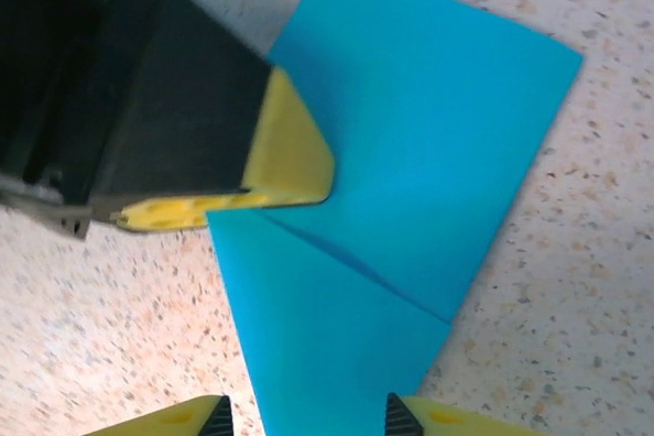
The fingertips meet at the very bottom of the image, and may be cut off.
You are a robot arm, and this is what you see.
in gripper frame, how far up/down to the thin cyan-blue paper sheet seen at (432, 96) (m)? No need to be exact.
up by 0.06
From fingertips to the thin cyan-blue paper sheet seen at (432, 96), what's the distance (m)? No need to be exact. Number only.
0.12
